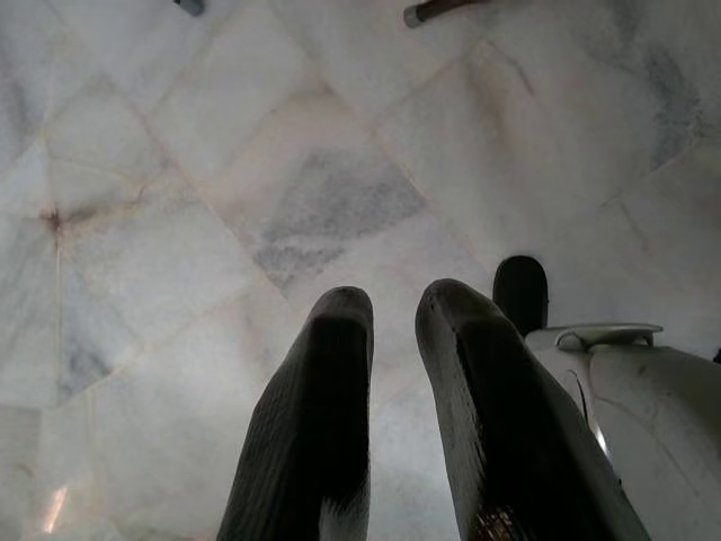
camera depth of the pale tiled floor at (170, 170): 28.5 in
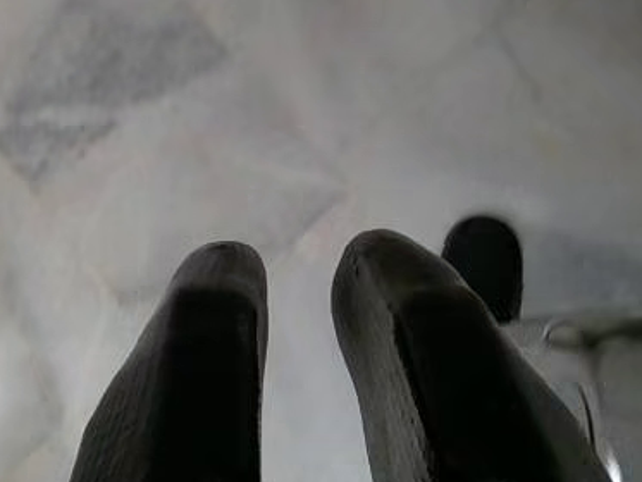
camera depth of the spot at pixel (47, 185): 27.8 in
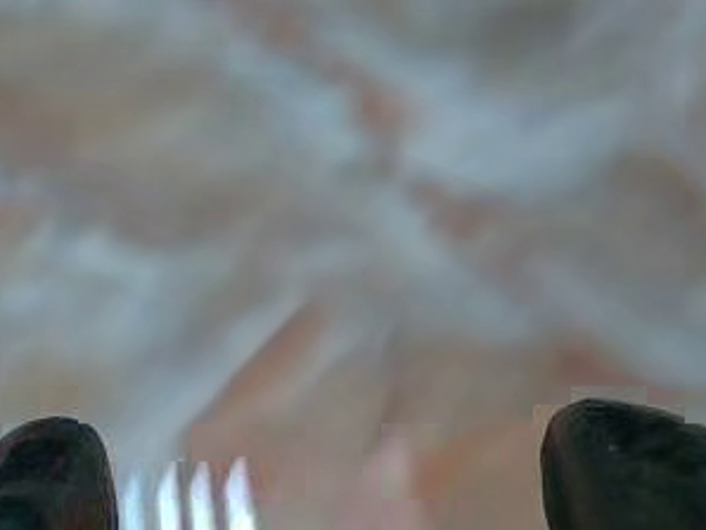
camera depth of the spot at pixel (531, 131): 11.6 in
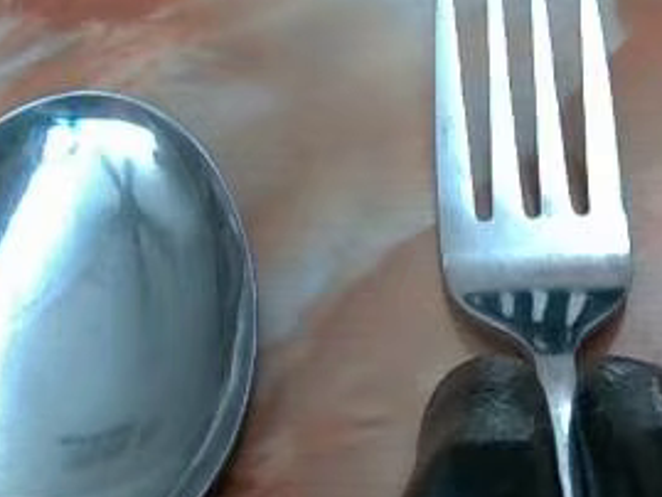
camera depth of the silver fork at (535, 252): 4.8 in
